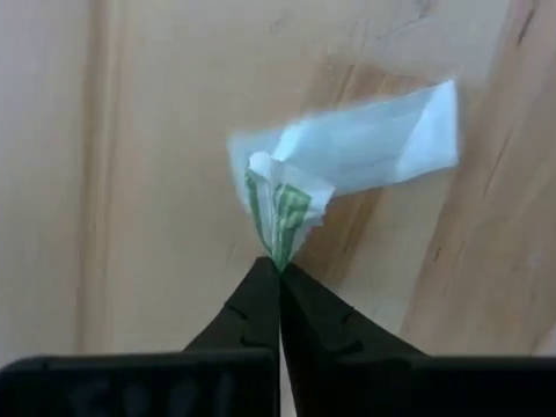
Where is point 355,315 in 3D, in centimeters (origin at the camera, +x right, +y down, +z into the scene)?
(1.5, 2.1, 7.3)

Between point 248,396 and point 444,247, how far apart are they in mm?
87

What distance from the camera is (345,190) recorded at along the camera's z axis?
0.10m

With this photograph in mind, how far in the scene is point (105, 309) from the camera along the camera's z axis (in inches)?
4.42

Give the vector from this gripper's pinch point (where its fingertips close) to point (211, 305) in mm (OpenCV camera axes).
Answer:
(-21, 9, 2)

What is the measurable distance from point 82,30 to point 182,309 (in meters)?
0.08

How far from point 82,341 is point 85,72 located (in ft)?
0.27

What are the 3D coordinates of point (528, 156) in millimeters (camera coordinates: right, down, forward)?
(64, -13, 101)

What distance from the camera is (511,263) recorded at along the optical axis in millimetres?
109

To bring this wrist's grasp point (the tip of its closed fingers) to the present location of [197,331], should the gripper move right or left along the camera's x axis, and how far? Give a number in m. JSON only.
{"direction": "left", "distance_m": 0.026}

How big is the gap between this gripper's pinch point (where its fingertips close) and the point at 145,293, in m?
0.04

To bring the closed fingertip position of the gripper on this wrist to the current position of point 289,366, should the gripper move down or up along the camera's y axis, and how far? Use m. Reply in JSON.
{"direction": "down", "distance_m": 0.019}

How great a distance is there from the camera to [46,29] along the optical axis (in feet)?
0.30

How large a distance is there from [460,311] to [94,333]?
4.42 inches

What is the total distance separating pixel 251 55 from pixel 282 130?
0.065 ft

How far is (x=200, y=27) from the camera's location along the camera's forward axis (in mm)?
91

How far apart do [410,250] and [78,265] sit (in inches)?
3.83

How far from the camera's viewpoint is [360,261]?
0.356 ft

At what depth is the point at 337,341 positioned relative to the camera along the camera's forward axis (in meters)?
0.06

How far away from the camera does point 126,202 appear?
103 millimetres

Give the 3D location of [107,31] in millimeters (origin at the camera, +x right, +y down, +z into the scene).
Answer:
(-43, -44, 91)

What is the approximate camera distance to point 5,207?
0.337 ft
